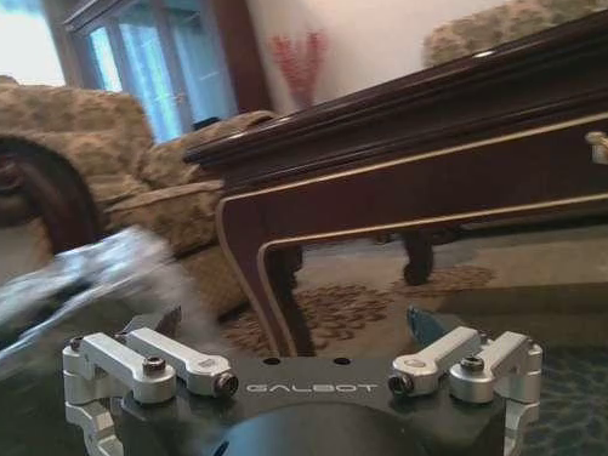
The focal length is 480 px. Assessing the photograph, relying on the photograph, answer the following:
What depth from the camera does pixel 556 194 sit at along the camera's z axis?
1.958 ft

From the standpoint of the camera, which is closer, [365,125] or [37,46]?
[365,125]

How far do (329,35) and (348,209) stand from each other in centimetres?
252.6

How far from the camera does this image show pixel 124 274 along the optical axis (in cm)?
29.8

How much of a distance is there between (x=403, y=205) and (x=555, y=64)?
258mm

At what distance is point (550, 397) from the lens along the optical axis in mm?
764

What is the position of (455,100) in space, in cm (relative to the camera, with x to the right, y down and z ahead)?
(19.3, -16.4, 61.3)

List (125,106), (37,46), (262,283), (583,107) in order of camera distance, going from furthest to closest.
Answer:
(37,46)
(125,106)
(262,283)
(583,107)

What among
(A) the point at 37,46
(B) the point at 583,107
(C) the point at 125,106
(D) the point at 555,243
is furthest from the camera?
(A) the point at 37,46

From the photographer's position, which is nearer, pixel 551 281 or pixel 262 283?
pixel 262 283

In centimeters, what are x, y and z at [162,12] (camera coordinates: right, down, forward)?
(-97.3, -147.9, 312.8)

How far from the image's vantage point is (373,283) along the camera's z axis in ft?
5.293

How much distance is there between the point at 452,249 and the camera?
71.96 inches

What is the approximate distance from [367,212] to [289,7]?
108.49 inches

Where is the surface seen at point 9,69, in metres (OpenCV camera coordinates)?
(-2.204, -1.184, 3.342)

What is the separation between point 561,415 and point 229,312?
1.110 m

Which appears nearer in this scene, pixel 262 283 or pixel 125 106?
pixel 262 283

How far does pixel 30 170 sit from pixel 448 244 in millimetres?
1508

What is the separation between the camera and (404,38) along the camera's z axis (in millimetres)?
2733

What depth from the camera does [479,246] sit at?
1775 mm

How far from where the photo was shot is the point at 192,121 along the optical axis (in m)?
3.244

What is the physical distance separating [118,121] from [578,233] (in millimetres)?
1784

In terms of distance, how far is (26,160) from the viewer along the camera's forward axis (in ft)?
3.280
